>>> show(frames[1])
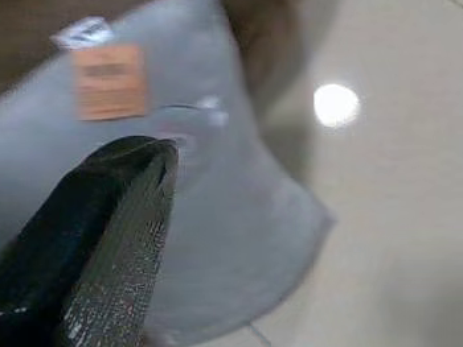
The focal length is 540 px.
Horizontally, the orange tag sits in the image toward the left.
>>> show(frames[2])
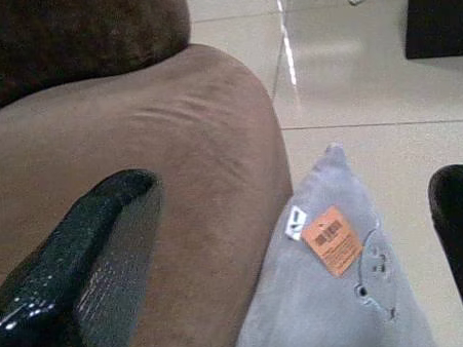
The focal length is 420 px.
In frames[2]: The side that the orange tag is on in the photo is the right.
